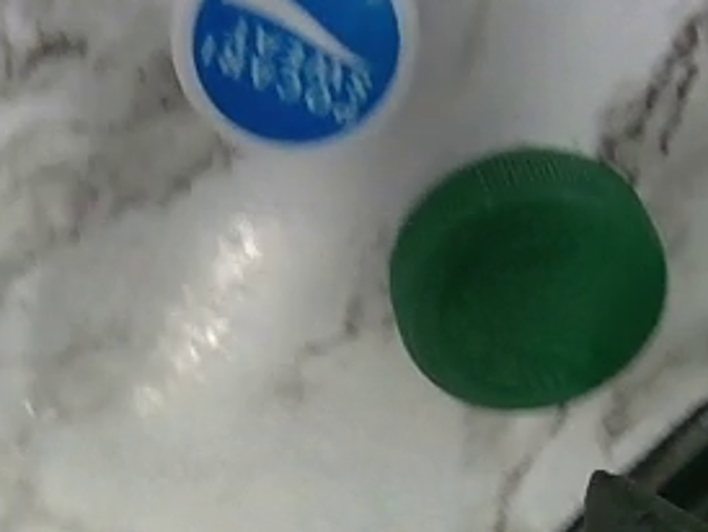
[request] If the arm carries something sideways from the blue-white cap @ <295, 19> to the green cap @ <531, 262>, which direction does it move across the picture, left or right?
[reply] Right
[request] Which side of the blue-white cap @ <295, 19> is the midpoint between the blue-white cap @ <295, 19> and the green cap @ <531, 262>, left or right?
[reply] Right
